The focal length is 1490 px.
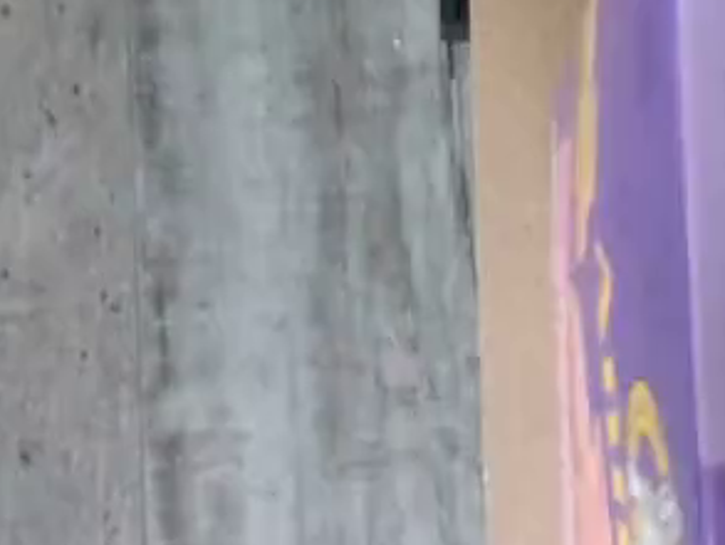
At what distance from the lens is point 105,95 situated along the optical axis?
405 millimetres

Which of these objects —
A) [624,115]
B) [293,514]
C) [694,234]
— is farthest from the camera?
[293,514]

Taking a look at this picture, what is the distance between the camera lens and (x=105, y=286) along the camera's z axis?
402 mm

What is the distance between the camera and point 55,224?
403 mm

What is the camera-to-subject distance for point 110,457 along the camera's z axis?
400 millimetres

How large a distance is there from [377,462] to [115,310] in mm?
81

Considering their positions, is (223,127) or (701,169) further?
(223,127)

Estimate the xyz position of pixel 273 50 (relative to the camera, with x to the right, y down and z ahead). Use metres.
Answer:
(-0.024, -0.060, 0.404)

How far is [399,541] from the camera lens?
1.303 ft

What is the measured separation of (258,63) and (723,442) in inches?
11.52

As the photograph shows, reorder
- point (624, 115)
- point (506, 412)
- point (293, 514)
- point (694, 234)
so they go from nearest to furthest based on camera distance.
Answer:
point (694, 234)
point (624, 115)
point (506, 412)
point (293, 514)

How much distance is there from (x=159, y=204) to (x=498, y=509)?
5.25 inches

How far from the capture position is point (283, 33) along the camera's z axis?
0.404m

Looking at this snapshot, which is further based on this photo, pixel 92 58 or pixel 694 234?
pixel 92 58

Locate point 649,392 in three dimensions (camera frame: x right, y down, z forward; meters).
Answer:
(0.030, 0.012, 0.153)

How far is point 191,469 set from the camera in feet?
1.310

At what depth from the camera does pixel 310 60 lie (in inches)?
15.90

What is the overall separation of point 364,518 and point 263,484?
1.12 inches

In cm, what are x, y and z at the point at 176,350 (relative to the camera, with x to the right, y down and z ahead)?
(-5.0, 2.1, 40.1)

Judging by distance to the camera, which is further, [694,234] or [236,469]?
[236,469]

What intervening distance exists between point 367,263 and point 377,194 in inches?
0.75

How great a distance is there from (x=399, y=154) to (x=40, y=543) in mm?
140

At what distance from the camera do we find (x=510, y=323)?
1.073ft
